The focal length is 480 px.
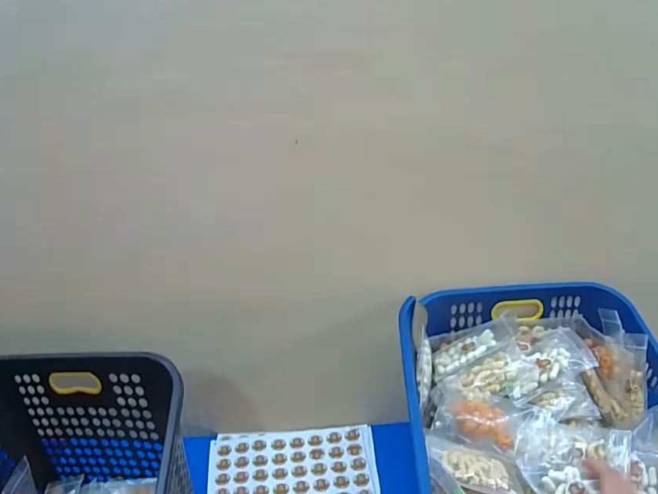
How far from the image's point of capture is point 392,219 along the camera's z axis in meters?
0.829

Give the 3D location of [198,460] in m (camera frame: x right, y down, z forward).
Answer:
(-0.284, 0.435, 0.902)

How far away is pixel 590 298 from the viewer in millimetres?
817

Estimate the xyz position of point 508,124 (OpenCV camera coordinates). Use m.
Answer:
(0.312, -0.227, 0.788)

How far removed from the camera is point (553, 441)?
0.601m

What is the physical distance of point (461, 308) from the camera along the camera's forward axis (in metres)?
0.839

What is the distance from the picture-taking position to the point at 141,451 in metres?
0.731

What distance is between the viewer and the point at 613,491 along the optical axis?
1.136ft

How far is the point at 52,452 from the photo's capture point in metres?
0.729

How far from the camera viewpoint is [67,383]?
68.0 centimetres

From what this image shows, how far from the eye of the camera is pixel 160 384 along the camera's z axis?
678 millimetres
